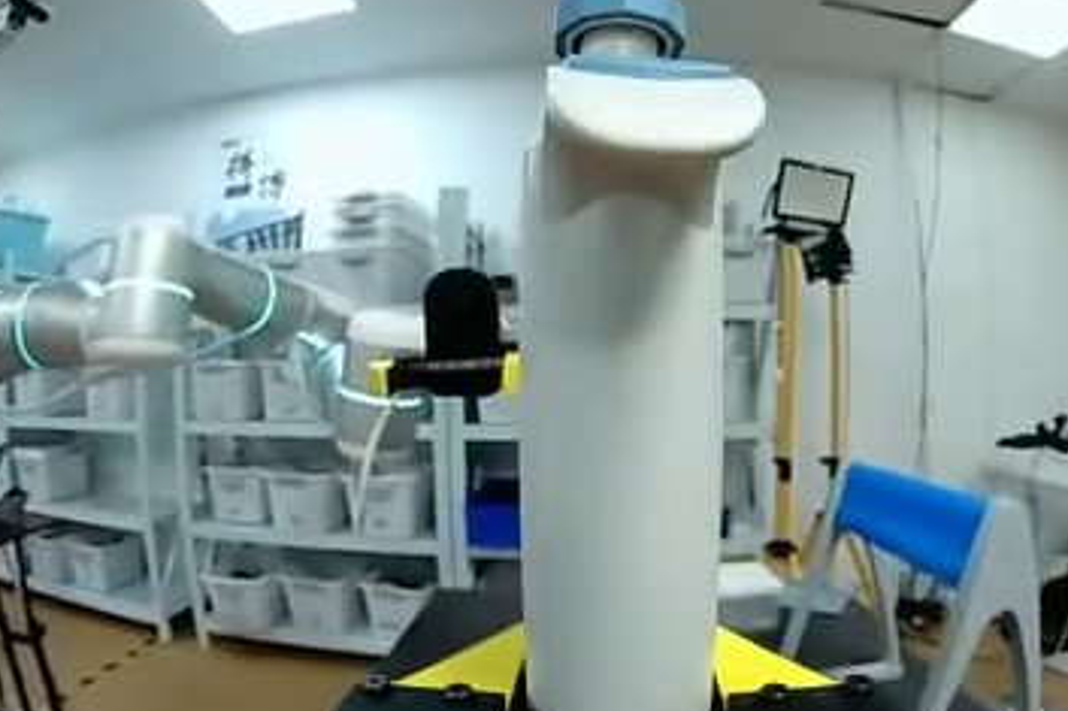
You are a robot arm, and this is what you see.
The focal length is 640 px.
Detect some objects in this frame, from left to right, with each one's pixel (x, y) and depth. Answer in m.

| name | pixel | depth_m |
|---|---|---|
| white storage bin | [98, 561] | 2.171 |
| white storage bin | [110, 397] | 2.092 |
| white storage bin | [222, 391] | 2.142 |
| white storage bin | [237, 494] | 2.204 |
| white storage bin | [243, 597] | 2.098 |
| white storage bin | [285, 394] | 2.190 |
| white storage bin | [304, 503] | 2.151 |
| white storage bin | [319, 603] | 2.174 |
| white storage bin | [388, 503] | 2.150 |
| white storage bin | [391, 606] | 2.185 |

